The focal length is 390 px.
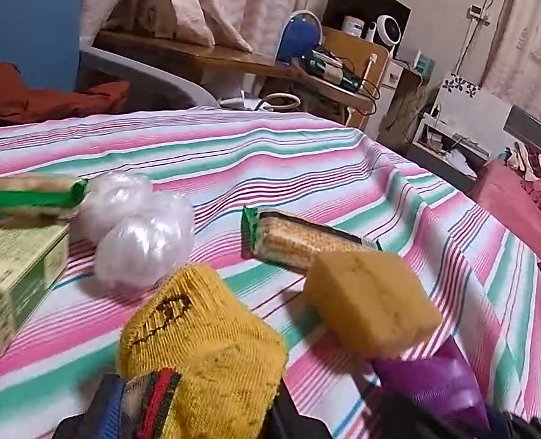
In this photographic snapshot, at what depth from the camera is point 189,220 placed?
21.1 cm

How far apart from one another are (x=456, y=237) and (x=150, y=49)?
3.007 feet

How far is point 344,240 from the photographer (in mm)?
272

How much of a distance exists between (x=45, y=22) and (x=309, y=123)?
661 millimetres

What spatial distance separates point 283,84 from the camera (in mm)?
1303

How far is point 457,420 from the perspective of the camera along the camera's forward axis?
0.487ft

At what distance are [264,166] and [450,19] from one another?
2894 mm

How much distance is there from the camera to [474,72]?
249.6 centimetres

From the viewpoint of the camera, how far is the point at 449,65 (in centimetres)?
256.1

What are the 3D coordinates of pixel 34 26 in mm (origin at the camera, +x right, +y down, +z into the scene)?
(-512, -481, 712)

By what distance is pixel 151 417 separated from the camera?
89mm

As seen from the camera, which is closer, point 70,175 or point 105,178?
point 70,175

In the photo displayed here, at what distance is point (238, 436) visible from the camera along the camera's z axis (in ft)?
0.295

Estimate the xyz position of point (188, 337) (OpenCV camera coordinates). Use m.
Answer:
(-0.024, 0.036, 0.111)

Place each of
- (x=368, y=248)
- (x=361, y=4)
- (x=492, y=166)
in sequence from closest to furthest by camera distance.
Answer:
(x=368, y=248)
(x=492, y=166)
(x=361, y=4)

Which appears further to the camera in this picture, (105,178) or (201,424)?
(105,178)

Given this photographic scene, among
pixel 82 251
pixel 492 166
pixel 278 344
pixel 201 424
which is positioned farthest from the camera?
pixel 492 166

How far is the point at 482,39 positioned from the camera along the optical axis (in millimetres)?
2398

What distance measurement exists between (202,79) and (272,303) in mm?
856

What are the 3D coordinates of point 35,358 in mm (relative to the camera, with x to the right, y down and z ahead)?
(-95, 56, 130)

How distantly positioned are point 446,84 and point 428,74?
16.0cm

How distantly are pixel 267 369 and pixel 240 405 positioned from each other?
1.4 cm

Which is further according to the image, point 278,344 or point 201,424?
point 278,344
